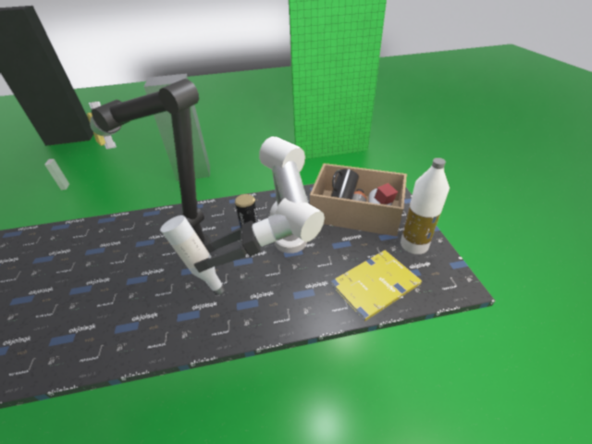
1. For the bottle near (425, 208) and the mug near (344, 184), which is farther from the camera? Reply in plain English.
In this photo, of the bottle near (425, 208) and the mug near (344, 184), the more distant one is the mug.
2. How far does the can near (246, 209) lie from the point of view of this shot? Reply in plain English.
The can near (246, 209) lies at roughly 104.5 cm from the camera.
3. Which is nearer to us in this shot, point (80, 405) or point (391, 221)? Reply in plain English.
Of point (80, 405) and point (391, 221), the lower depth value goes to point (391, 221).
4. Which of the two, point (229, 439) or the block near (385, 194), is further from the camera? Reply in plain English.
Between point (229, 439) and the block near (385, 194), the greater distance from the camera belongs to point (229, 439).
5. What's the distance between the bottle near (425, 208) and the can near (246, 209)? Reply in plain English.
The Euclidean distance from the bottle near (425, 208) to the can near (246, 209) measures 54.3 cm.
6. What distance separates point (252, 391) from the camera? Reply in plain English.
The camera is separated from point (252, 391) by 146.8 cm.
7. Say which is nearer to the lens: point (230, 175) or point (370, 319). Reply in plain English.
Of point (230, 175) and point (370, 319), the camera is closer to point (370, 319).
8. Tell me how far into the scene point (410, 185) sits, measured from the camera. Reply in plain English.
Point (410, 185) appears at a camera distance of 259.9 cm.
